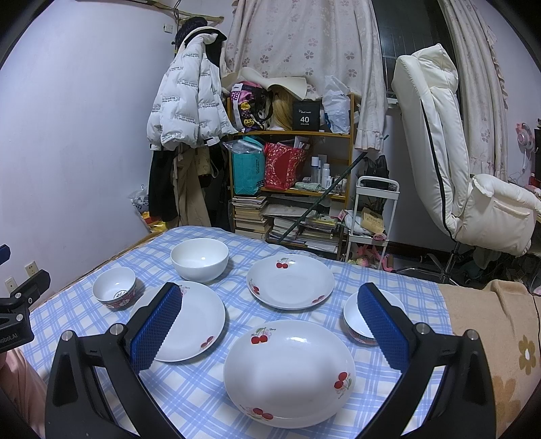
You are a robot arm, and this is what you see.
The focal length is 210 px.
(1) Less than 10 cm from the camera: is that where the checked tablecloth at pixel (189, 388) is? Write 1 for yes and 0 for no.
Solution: 0
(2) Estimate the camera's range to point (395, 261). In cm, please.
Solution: 116.7 cm
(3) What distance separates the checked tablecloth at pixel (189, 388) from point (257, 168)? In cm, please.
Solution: 105.0 cm
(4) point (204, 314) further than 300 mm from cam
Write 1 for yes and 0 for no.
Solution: 1
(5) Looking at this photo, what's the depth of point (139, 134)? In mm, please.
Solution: 1103 mm
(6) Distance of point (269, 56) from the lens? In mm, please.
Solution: 1058 mm
